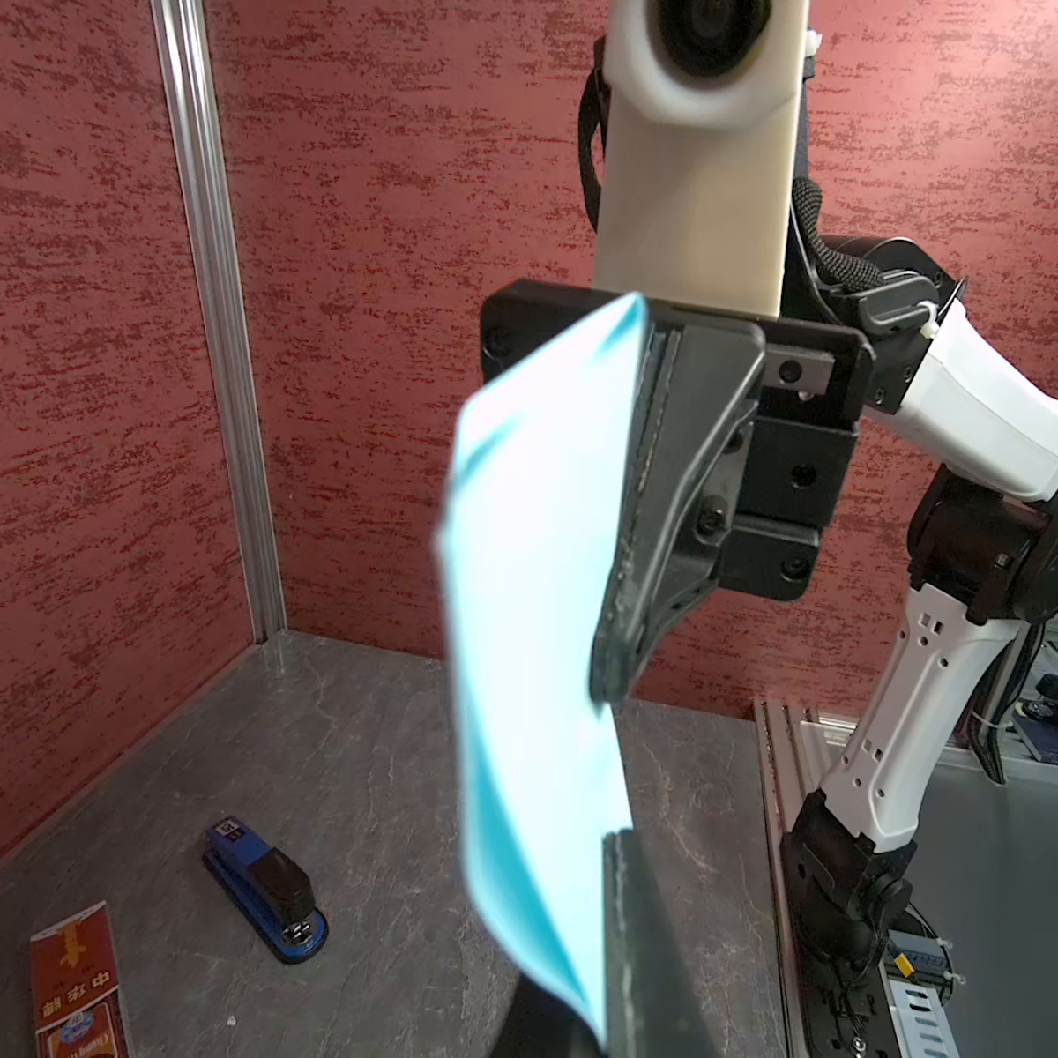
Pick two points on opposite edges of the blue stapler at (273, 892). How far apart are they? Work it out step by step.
Physical size ≈ 14.9 cm
Opposite edges: (219, 822), (317, 949)
Size in the image = √((317 − 219)² + (949 − 822)²) = 160 px
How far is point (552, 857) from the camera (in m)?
0.068
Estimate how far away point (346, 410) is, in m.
0.785
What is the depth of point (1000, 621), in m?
0.397
